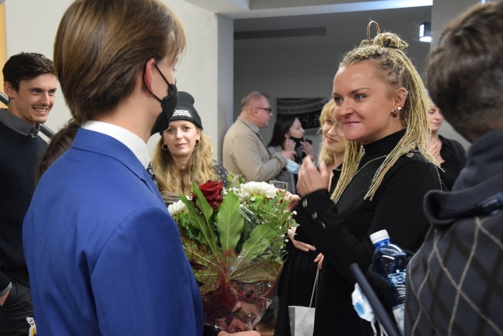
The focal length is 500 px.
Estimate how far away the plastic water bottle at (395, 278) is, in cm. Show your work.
Edge pixels: (382, 229), (402, 333)
Actual size ≈ 22.9 cm
Apparent size = √((402 − 382)² + (333 − 229)²) = 106 px
Depth = focal length × actual size ÷ apparent size = 500 × 22.9 ÷ 106 = 108.0 cm
